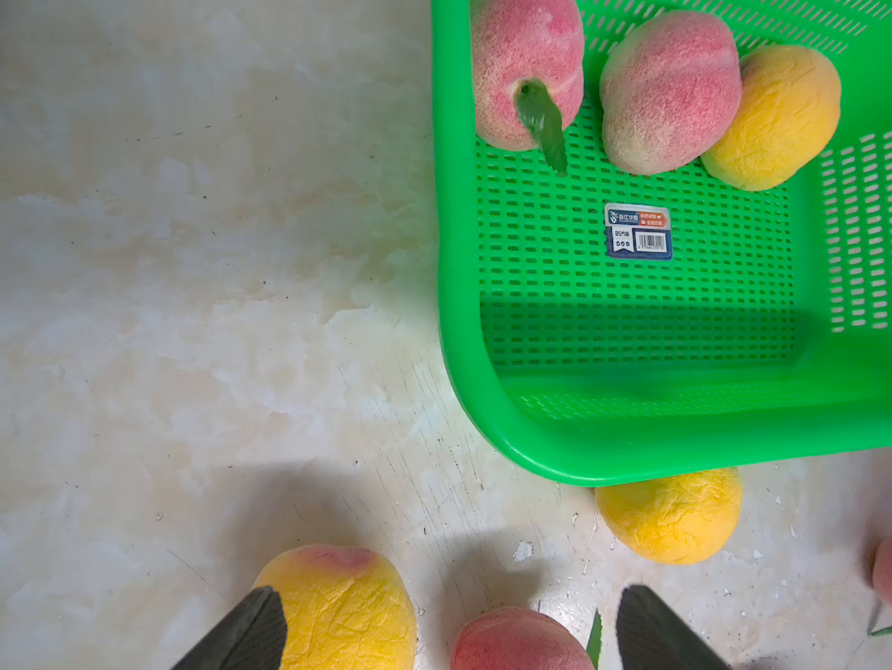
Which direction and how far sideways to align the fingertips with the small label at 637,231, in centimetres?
Right 12.9 centimetres
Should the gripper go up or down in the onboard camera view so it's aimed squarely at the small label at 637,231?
Up
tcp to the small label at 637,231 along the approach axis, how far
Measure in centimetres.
Approximately 23.3 centimetres
